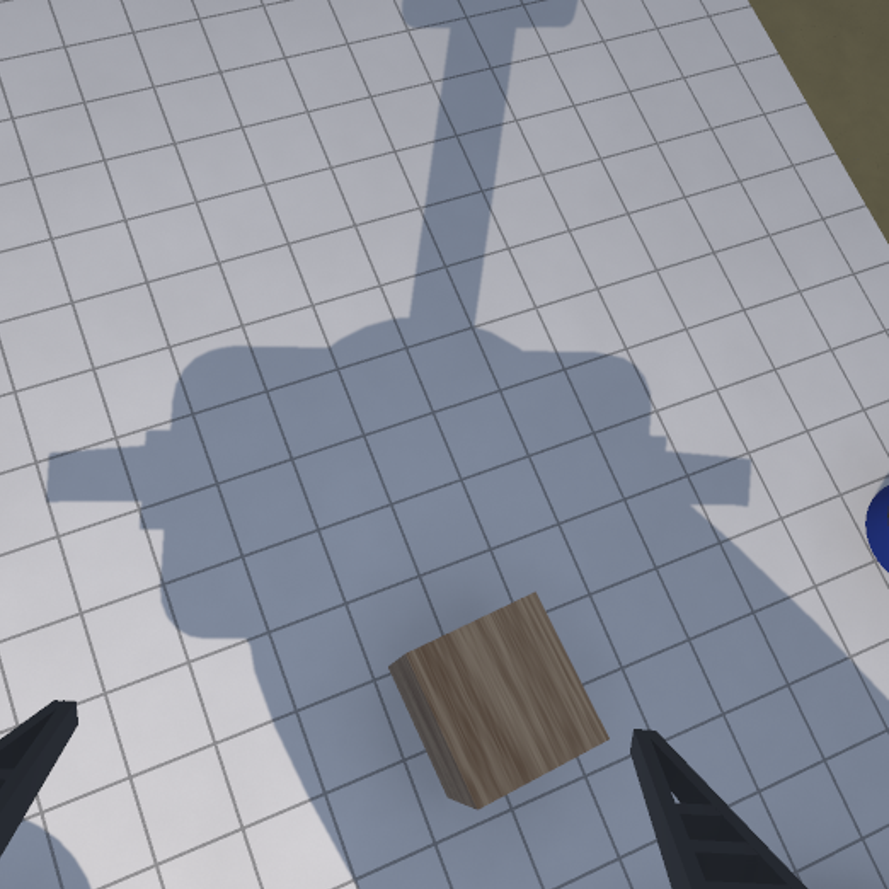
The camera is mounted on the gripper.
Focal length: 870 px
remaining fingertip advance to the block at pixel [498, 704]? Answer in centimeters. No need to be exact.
10 centimeters

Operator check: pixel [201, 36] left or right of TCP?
Left

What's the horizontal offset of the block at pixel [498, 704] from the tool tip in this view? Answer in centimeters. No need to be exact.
4 centimeters to the right

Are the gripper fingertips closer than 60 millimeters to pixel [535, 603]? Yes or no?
No

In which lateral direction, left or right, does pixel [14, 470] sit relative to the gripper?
Left

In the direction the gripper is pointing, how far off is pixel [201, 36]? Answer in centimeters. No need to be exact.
31 centimeters

